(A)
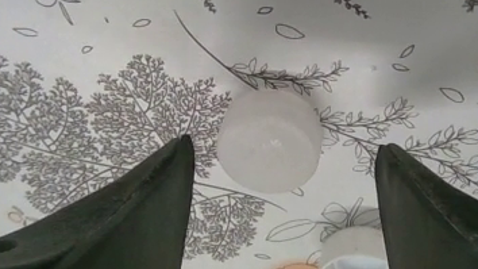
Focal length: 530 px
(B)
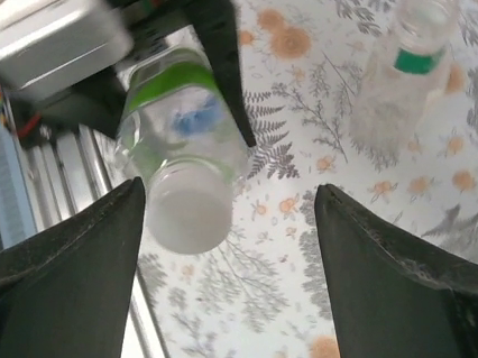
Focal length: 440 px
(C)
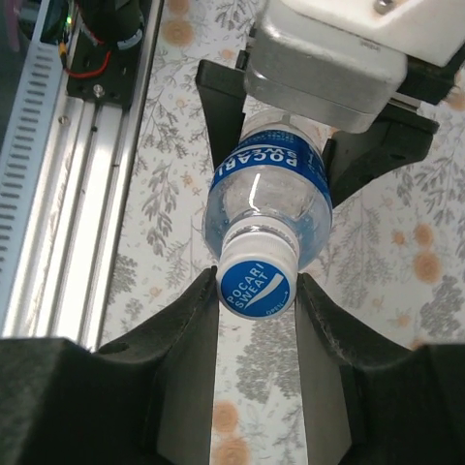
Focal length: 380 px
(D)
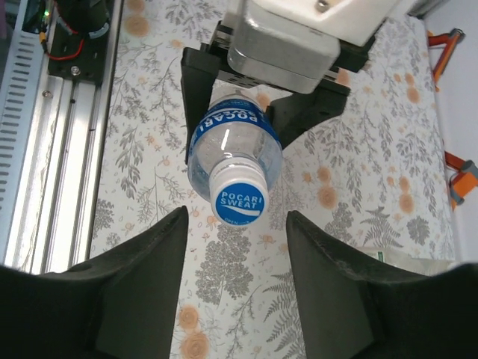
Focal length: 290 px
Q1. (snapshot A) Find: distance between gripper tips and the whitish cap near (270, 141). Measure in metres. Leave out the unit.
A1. 0.007

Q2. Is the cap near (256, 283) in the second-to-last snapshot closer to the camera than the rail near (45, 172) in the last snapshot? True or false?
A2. true

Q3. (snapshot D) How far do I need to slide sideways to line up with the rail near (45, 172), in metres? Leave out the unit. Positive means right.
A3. -0.258

